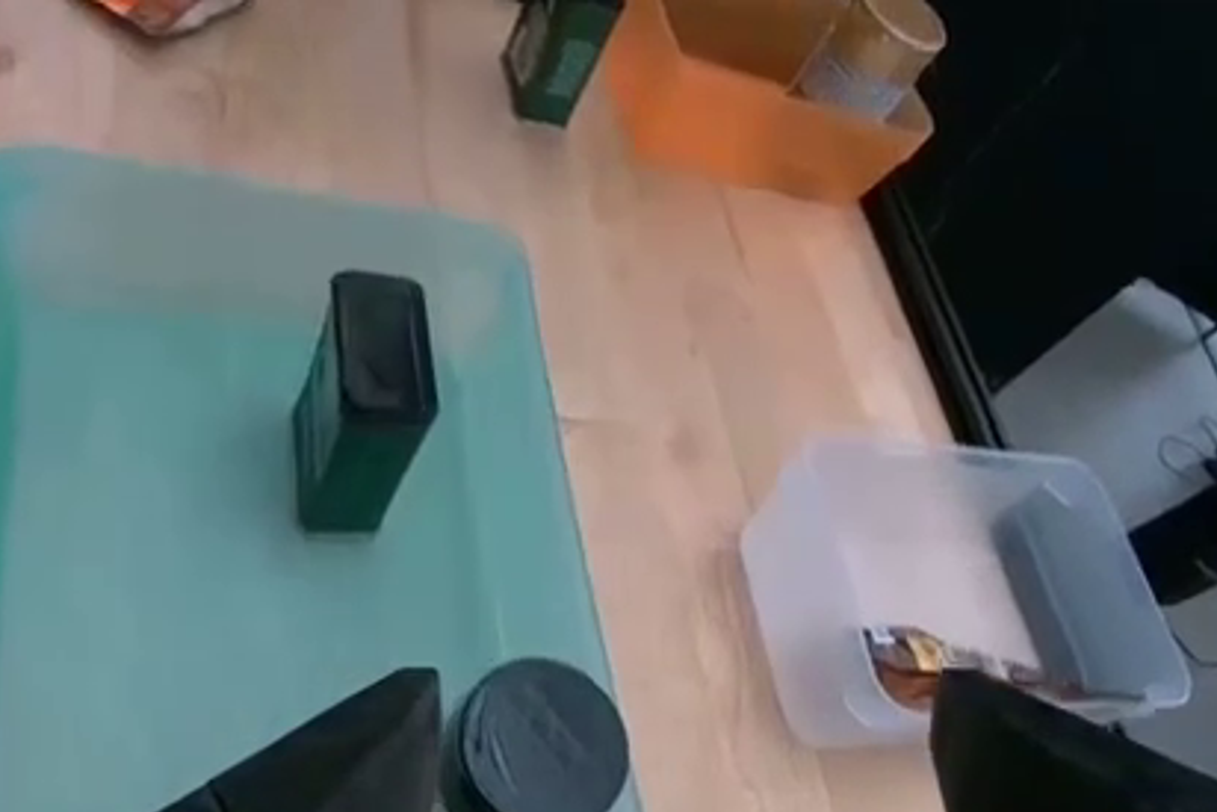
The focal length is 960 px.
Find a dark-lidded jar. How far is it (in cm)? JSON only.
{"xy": [527, 760], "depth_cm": 22.5}
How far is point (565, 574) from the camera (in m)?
0.325
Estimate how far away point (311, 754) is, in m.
0.080
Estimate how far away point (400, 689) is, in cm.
9.7
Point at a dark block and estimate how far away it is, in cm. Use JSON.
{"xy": [367, 400], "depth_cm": 29.3}
